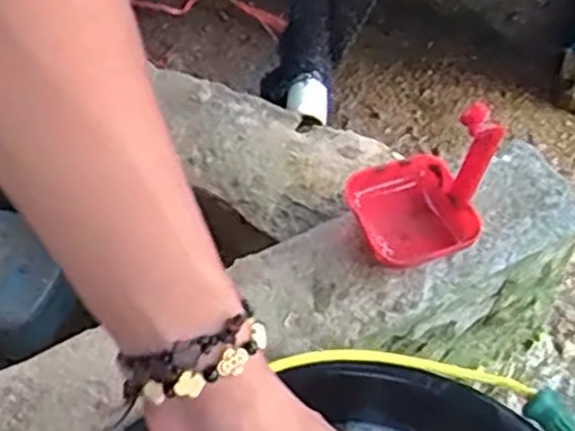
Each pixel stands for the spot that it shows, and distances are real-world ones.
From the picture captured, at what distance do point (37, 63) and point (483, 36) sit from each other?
68.8cm

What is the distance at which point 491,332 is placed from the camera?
546 mm

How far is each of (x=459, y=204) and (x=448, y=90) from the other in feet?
1.340

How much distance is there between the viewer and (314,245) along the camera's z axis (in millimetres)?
439

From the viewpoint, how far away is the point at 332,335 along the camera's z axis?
0.412m

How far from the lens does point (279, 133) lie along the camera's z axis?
0.574 metres

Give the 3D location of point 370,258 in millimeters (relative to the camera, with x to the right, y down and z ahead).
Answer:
(47, 24, 433)

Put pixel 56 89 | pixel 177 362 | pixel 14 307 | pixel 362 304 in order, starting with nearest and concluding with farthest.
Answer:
pixel 56 89 < pixel 177 362 < pixel 362 304 < pixel 14 307

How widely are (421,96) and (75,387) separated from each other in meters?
0.538

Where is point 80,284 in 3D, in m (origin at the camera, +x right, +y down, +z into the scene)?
(-0.079, 0.026, 0.287)

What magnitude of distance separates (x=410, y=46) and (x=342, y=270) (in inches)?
20.03

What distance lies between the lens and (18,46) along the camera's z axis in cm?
22.9

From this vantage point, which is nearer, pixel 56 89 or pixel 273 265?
pixel 56 89

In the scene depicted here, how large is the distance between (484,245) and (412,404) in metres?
0.100

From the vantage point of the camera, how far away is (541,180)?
458 mm

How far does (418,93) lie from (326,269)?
0.437 meters

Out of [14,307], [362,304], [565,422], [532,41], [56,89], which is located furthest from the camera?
[532,41]

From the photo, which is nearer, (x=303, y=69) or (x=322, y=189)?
(x=322, y=189)

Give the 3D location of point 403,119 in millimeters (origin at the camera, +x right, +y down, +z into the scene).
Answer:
(122, -101, 805)

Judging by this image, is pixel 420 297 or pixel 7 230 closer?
pixel 420 297

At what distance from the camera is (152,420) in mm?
313

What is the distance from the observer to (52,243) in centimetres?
27.9

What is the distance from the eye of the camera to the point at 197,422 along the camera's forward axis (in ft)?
0.975
